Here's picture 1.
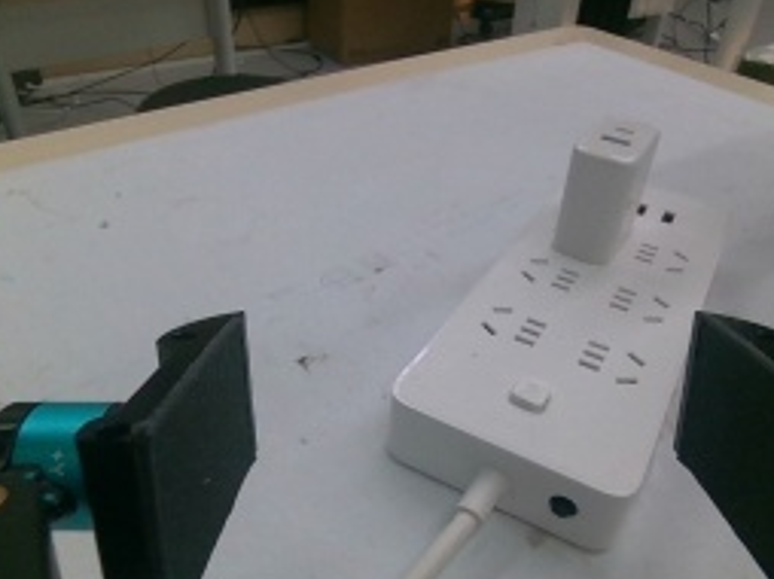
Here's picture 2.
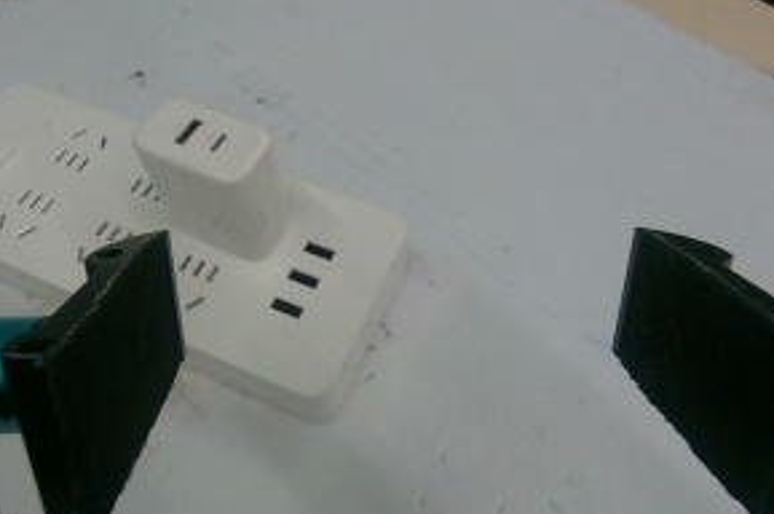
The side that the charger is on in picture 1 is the right.
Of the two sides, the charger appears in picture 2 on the left.
